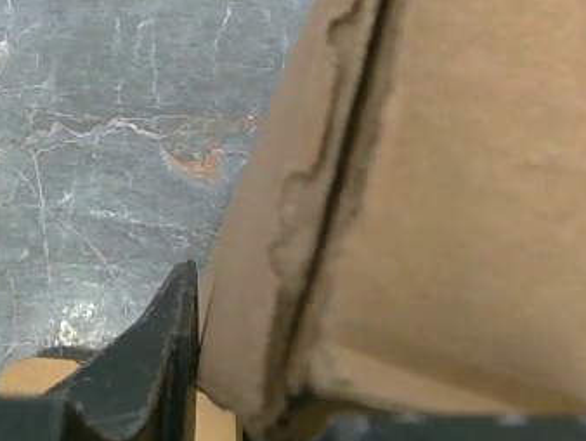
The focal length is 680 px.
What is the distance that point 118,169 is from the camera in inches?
9.04

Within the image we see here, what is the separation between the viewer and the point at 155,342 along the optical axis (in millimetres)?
100

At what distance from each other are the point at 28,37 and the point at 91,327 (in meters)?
0.104

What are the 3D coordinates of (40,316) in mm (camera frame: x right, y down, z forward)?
(-84, 32, 221)

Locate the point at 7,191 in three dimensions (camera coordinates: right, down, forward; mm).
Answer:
(-97, -10, 224)

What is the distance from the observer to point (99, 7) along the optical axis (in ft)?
0.769

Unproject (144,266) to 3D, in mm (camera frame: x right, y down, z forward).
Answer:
(-50, 16, 228)

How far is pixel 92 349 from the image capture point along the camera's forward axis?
22.3 cm

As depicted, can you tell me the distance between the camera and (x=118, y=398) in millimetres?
79

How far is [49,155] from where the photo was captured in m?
0.227

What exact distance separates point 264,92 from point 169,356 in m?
0.156

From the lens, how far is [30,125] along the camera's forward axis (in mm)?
227

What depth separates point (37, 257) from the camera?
0.223 m

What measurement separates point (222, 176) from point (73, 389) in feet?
0.513

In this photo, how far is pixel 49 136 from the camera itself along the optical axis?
0.746 feet
